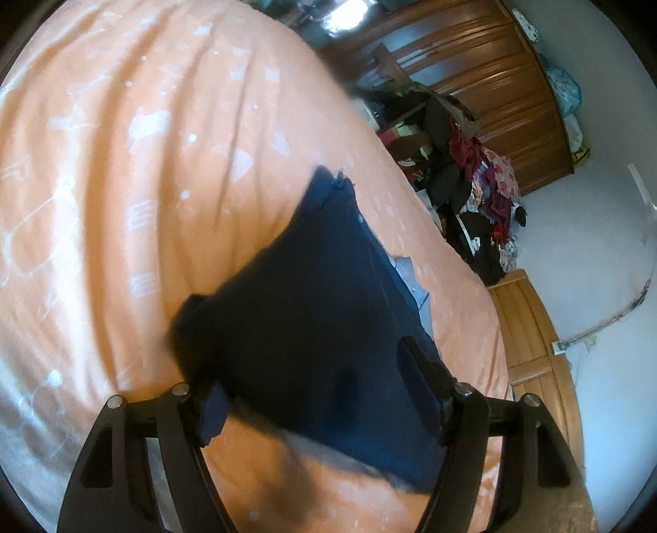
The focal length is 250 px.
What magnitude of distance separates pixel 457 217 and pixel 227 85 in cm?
150.6

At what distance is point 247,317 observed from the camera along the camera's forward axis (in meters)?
0.13

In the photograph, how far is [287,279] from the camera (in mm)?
167

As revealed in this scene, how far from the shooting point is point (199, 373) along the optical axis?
3.83 inches

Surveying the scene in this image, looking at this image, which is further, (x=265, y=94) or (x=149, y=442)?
(x=265, y=94)

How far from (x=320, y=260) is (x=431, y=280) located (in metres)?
0.53

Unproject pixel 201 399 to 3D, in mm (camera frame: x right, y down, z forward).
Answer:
(-43, 44, 72)

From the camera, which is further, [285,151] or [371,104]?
[371,104]

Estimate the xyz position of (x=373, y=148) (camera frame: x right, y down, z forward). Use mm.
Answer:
(142, -370, 684)

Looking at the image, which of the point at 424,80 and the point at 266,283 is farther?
the point at 424,80

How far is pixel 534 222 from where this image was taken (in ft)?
4.89

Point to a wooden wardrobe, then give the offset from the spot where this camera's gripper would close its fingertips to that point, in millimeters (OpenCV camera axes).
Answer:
[492,103], offset (1334, -1386, 1212)

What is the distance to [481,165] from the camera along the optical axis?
142.2 cm

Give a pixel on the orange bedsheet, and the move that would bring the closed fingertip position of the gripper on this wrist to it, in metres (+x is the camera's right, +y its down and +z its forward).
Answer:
(123, 172), offset (-0.102, -0.085, -0.040)

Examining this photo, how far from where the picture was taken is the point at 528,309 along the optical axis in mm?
1160

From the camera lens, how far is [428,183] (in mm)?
1388

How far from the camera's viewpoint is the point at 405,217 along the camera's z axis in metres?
0.64

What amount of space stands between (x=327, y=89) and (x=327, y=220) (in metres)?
0.54

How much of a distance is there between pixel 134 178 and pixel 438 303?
68.3cm

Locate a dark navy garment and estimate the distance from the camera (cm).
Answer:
(320, 312), 17.4 cm
